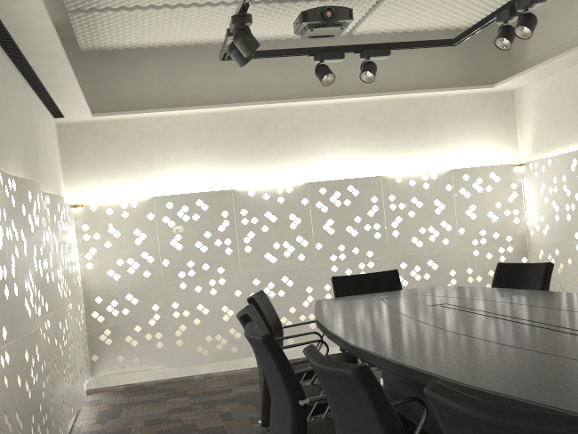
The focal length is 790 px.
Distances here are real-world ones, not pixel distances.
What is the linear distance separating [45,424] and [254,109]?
3.44m

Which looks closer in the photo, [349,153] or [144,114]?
[144,114]

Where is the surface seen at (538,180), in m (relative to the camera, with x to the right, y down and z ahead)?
(1.97, -0.29, 6.24)

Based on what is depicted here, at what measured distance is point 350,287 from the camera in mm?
4670

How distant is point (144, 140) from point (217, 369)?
186cm

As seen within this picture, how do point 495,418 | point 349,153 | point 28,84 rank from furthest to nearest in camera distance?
1. point 349,153
2. point 28,84
3. point 495,418

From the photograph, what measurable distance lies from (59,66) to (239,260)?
7.75 feet

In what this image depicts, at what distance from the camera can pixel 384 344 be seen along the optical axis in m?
2.56

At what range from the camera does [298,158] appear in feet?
20.7

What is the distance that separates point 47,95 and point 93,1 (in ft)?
2.12

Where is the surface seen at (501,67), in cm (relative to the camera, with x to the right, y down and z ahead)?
(177, -124, 664)

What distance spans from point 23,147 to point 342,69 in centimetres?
303

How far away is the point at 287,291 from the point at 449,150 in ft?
5.89

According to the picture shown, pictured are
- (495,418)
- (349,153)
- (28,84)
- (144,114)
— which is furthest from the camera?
(349,153)

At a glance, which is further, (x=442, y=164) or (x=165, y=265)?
(x=442, y=164)

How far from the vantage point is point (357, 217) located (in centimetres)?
638

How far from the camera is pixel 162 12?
5052 mm

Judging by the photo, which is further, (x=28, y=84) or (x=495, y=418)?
(x=28, y=84)

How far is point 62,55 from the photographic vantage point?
12.9ft

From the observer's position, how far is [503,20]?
4131 mm

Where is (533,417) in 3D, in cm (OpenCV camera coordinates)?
(37, 30, 117)

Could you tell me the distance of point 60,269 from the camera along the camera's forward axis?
459cm

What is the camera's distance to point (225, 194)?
6048 mm
